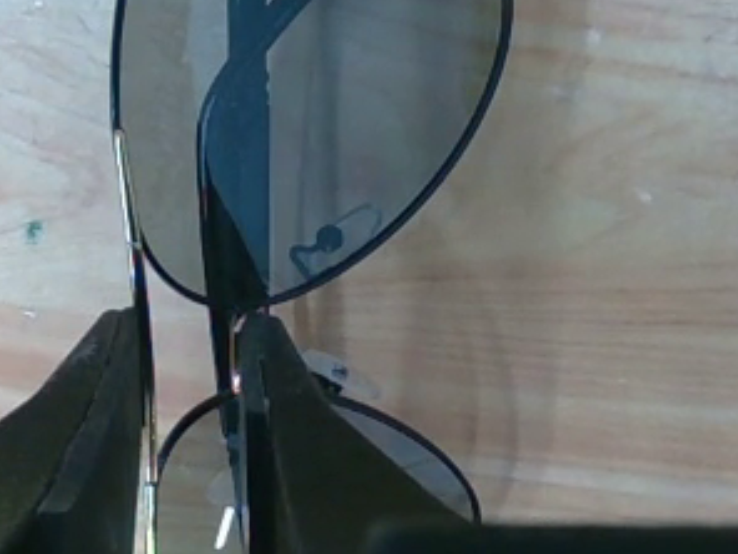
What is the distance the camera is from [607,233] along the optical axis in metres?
0.173

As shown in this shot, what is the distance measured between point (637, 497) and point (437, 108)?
0.080m

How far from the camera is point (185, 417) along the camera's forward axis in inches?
7.71

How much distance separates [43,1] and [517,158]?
82mm

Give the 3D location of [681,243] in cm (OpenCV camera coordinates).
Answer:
(4.7, -0.6, 17.2)

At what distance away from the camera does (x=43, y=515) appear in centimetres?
7.8

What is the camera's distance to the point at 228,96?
0.488ft

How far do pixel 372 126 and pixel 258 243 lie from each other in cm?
2.4

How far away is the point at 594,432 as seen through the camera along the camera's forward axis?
18.8cm

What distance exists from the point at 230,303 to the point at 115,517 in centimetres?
6.4

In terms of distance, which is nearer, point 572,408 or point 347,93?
point 347,93

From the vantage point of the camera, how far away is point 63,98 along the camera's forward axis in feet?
0.590

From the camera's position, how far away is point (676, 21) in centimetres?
15.8

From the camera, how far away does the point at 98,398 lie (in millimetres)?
107

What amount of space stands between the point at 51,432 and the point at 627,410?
11.5 cm

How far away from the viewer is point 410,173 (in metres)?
0.159

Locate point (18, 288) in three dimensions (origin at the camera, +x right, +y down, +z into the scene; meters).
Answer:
(-0.067, 0.002, 0.198)

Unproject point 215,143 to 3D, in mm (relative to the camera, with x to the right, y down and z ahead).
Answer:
(-22, -19, 151)

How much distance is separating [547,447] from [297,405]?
0.093 metres
